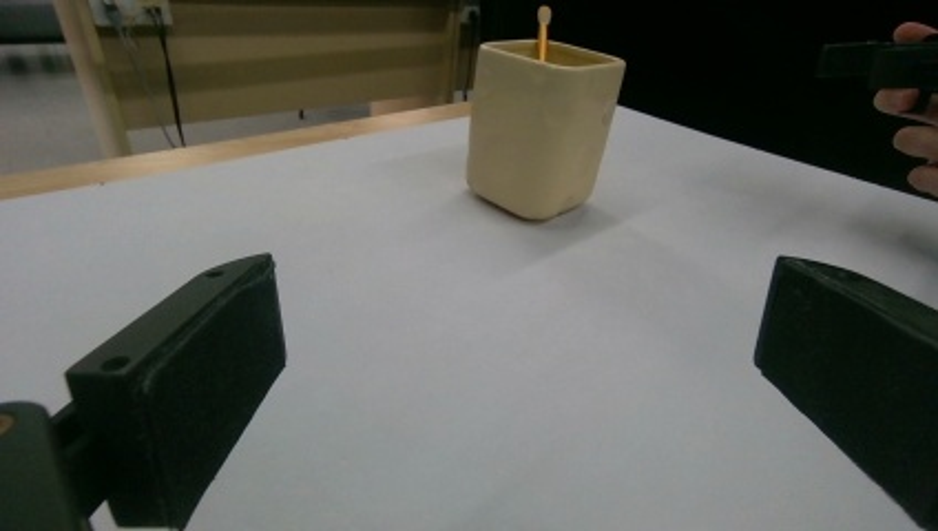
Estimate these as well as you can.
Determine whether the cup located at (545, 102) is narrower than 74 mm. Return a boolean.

false

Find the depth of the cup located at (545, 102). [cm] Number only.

30.4

